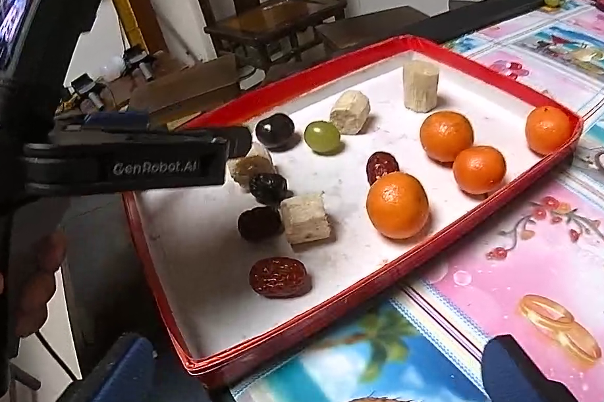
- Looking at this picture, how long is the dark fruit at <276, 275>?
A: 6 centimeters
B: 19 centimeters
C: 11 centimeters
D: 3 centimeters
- D
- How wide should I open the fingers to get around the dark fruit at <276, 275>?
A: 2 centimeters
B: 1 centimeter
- A
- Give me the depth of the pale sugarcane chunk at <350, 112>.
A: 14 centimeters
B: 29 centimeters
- B
